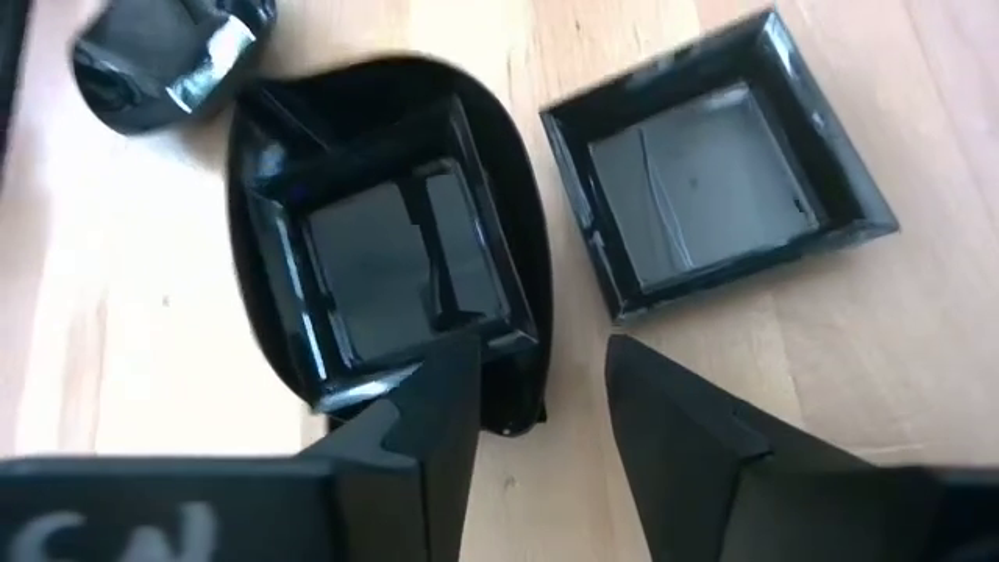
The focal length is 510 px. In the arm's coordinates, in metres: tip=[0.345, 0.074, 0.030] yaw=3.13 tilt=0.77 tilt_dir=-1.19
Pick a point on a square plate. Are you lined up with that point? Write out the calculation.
Square plate: pixel (718, 163)
Spot straight below the gripper: (575, 384)
Error right in the picture: about 0.042 m
Error up in the picture: about 0.055 m
Picture right, in the arm's axes = (cos(yaw), sin(yaw)) = (cos(3.13), sin(3.13)) = (-1.000, 0.012)
Picture up, in the arm's axes = (-sin(yaw), cos(yaw)) = (-0.012, -1.000)
Move = error right * picture right + error up * picture up = 0.042 * (-1.000, 0.012) + 0.055 * (-0.012, -1.000) = (-0.043, -0.054) m
Target = tip + move = (0.345, 0.074) + (-0.043, -0.054) = (0.302, 0.020) m
Distance to move = sqrt((-0.043)^2 + (-0.054)^2) = 0.069 m
Lined up (within 0.02 m)? 0.069 >= 0.02, so no
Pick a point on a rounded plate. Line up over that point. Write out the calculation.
Rounded plate: pixel (373, 103)
Spot straight below the gripper: (575, 384)
Error right in the picture: about -0.036 m
Error up in the picture: about 0.062 m
Picture right, in the arm's axes = (cos(yaw), sin(yaw)) = (cos(3.13), sin(3.13)) = (-1.000, 0.012)
Picture up, in the arm's axes = (-sin(yaw), cos(yaw)) = (-0.012, -1.000)
Move = error right * picture right + error up * picture up = -0.036 * (-1.000, 0.012) + 0.062 * (-0.012, -1.000) = (0.035, -0.062) m
Target = tip + move = (0.345, 0.074) + (0.035, -0.062) = (0.380, 0.012) m
Distance to move = sqrt(0.035^2 + (-0.062)^2) = 0.071 m
Already lined up (within 0.02 m)? 0.071 >= 0.02, so no
